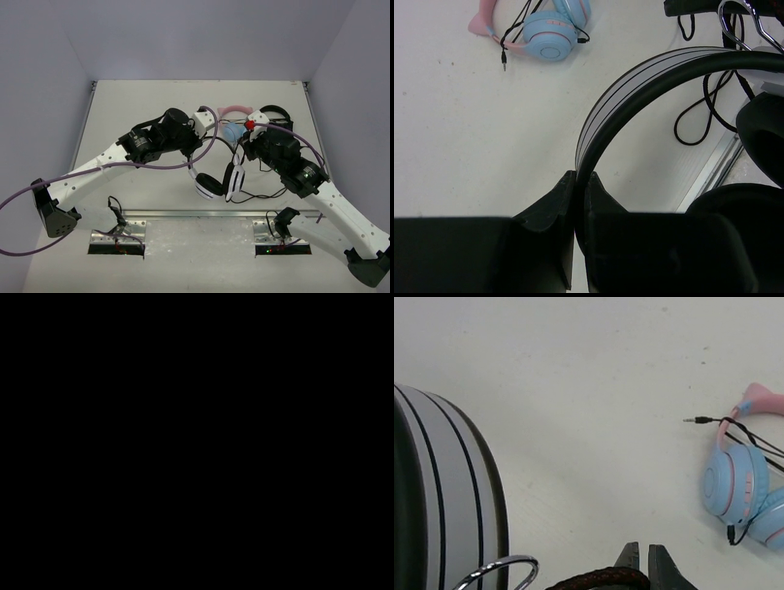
How much left-right adjustment before the fingers are lined up with the headband at (439,478)? Use centimetres. -> Left 5.6 cm
